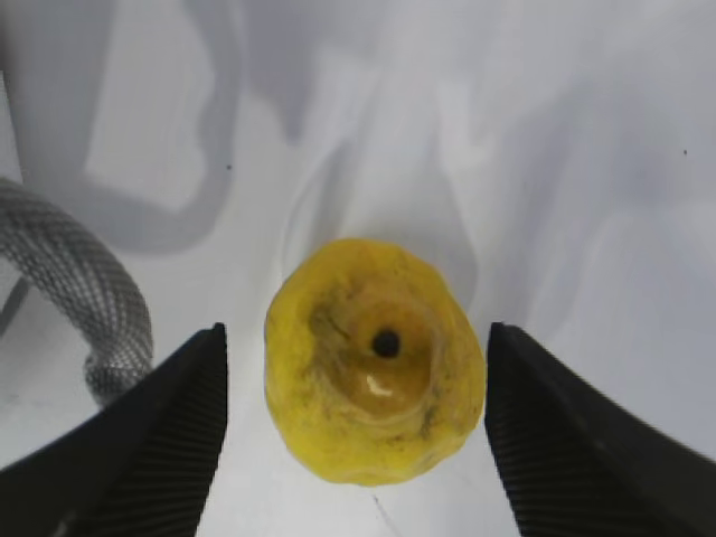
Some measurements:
- what depth is pixel 180,328 at
Round it.
- 21 centimeters.
- How much distance separates the camera from the pear located at 375,358? Round it.
- 13 centimeters.
- Say which is nearer to the lens: pixel 345,188 or pixel 640,465.
- Pixel 640,465.
- Camera distance of pixel 623,364? Round it.
- 21 centimeters.
- Give the depth of pixel 134,19 relative to the camera. Round it.
- 20 centimeters.
- Please tell me the depth of pixel 643,72 as seen from the camera. Round it.
- 20 centimeters.
